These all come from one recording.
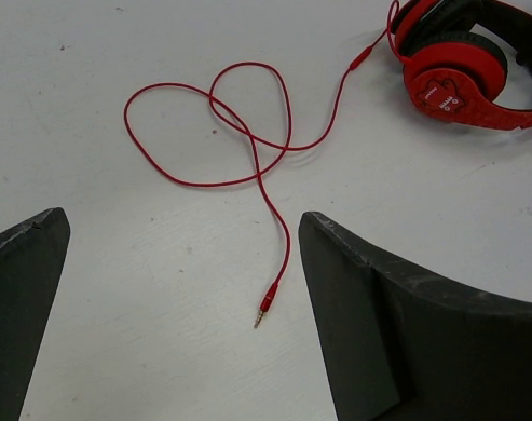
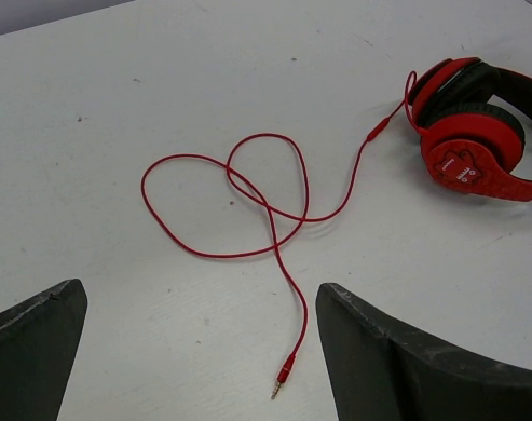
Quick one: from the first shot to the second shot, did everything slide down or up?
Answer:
down
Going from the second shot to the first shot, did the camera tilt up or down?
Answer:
down
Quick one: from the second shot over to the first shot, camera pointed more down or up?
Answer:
down
